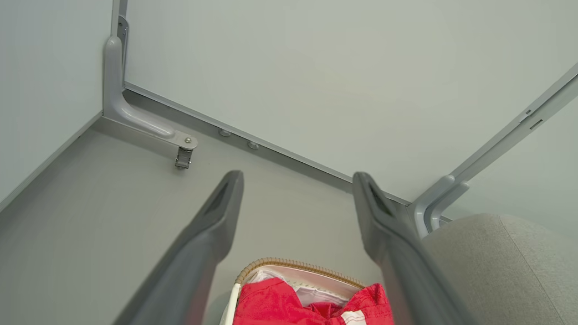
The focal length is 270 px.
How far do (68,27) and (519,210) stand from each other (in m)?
1.279

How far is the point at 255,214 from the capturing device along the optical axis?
0.677 metres

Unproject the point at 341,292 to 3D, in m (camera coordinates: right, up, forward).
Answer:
(0.100, -0.245, 0.504)

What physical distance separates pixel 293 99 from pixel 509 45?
0.487 meters

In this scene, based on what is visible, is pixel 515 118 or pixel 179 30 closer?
pixel 179 30

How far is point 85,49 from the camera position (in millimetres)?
434

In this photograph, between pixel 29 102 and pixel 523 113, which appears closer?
pixel 29 102

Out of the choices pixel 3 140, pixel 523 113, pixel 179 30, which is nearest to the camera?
pixel 3 140

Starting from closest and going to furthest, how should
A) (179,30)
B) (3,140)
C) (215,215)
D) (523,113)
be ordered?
1. (215,215)
2. (3,140)
3. (179,30)
4. (523,113)

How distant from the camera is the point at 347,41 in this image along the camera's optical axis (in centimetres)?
58.5

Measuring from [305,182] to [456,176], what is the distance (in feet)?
1.518

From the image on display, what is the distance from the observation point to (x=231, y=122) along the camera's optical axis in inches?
28.93

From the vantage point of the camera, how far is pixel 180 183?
2.107 feet

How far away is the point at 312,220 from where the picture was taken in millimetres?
751

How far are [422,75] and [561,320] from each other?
1.712ft

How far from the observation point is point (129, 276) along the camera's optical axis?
1.531 ft

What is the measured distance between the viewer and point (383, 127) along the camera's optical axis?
2.357 ft

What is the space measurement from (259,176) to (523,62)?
0.694 metres

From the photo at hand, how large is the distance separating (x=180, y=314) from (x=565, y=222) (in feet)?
4.470

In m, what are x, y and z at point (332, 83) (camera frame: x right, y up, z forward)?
(0.105, 0.190, 0.648)

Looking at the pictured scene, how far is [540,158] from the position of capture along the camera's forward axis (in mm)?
759

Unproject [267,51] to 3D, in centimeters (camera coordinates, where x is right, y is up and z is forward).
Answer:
(-4.6, 24.9, 60.7)

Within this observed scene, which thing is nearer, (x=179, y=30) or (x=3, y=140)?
(x=3, y=140)
